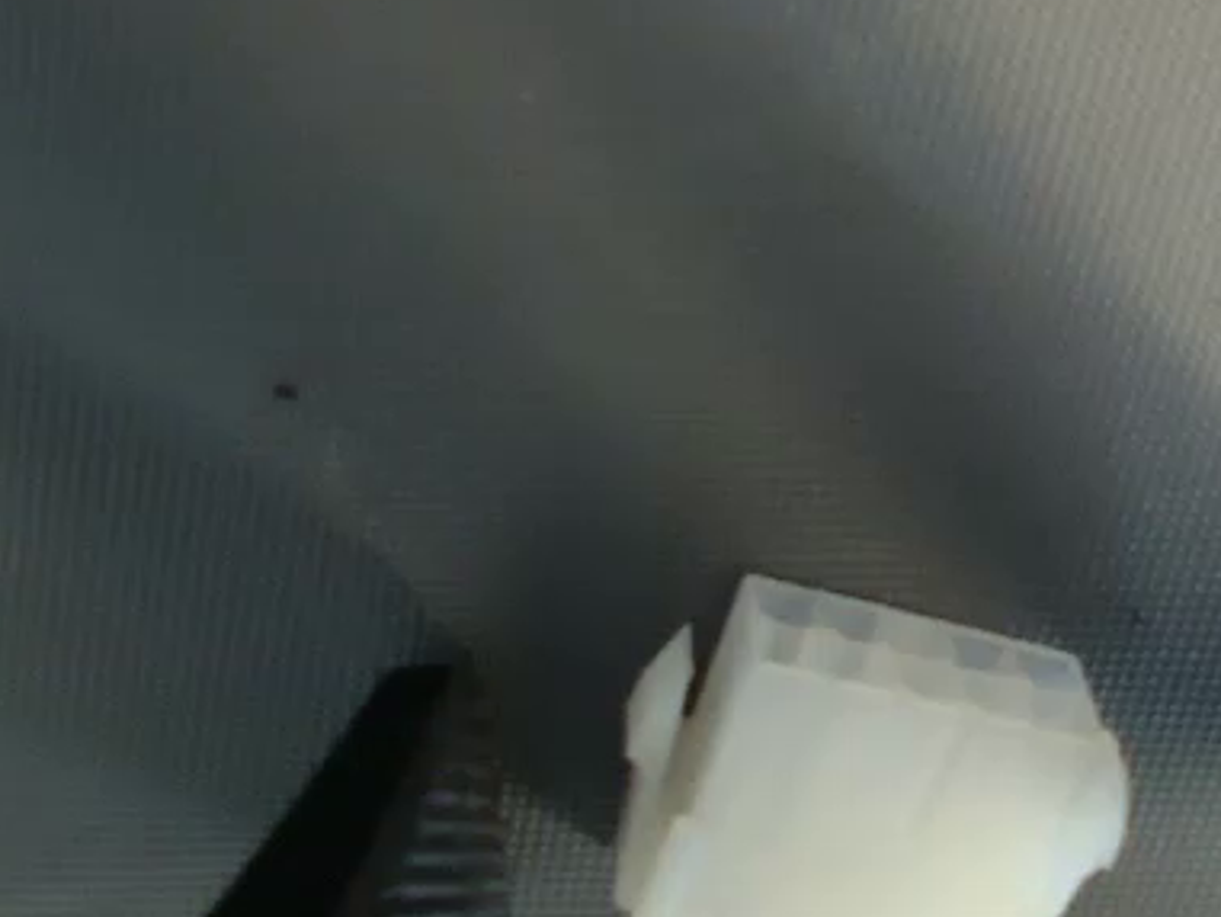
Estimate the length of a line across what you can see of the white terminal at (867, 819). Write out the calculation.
Physical span: about 2.9 cm
Endpoints: (632, 774), (1107, 866)
Span in the image = sqrt((1107 - 632)^2 + (866 - 774)^2) = 484 px
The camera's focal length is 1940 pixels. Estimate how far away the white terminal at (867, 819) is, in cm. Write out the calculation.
Depth = focal length * physical span / span in the image = 1940 * 2.9 / 484 = 11.6 cm
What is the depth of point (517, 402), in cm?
11.2
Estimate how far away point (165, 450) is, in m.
0.110
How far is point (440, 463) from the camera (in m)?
0.113
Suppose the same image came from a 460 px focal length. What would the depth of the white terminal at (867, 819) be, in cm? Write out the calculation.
Depth = focal length * physical span / span in the image = 460 * 2.9 / 484 = 2.8 cm
